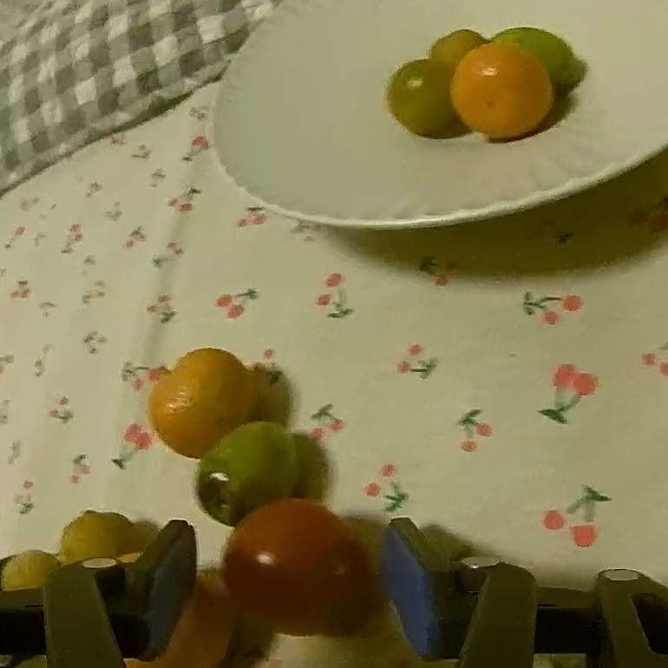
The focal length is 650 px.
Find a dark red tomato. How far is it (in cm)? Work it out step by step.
Pixel: (298, 568)
Opposite edges: (299, 499), (299, 634)
Size in the image = 634 - 499 = 135 px
Real size ≈ 3.4 cm
Depth = focal length · real size / size in the image = 650 · 3.4 / 135 = 16.4 cm
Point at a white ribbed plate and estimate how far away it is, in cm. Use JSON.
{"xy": [645, 1], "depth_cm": 18.9}
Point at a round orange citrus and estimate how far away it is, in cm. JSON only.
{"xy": [501, 87], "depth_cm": 19.2}
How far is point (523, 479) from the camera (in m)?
0.160
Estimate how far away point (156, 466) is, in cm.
22.5
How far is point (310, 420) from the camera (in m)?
0.204
